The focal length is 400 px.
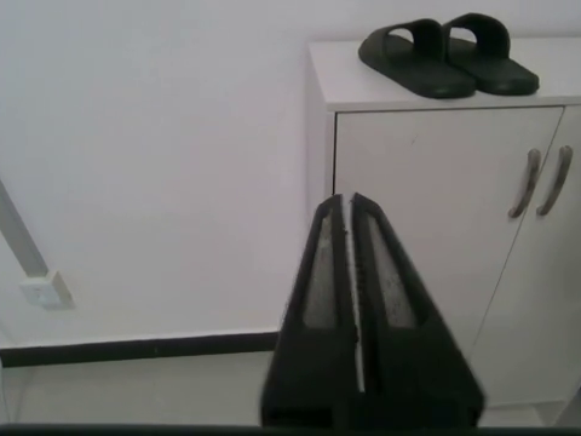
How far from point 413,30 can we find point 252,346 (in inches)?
30.46

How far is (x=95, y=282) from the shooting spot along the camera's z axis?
2.796 ft

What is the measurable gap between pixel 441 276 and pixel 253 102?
15.63 inches

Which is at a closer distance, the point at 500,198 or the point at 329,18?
the point at 500,198

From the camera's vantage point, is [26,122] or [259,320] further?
[259,320]

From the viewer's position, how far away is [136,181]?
724mm

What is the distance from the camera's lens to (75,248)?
2.633 ft

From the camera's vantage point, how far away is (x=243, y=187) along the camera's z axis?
0.736 meters

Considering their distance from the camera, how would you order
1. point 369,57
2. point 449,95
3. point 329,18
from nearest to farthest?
point 449,95
point 369,57
point 329,18

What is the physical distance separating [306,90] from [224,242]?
0.352m

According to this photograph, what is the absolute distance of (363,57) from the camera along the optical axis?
485mm

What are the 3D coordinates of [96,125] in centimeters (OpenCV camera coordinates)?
(-31.5, -15.1, 66.7)

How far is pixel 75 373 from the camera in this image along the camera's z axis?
3.150 ft

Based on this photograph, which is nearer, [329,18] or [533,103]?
[533,103]

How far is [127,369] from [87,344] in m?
0.109

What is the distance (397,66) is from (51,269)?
0.770 m

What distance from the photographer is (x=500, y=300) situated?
555mm

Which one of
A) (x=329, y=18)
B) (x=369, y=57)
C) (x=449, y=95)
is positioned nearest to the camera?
(x=449, y=95)

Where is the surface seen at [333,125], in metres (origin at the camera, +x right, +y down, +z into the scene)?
(0.042, -0.090, 0.383)

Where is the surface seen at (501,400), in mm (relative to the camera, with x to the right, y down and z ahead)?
(408, 352, 732)

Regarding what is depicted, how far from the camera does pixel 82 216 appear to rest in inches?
29.94

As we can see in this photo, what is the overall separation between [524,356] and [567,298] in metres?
0.143

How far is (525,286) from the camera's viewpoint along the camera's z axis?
1.766 feet
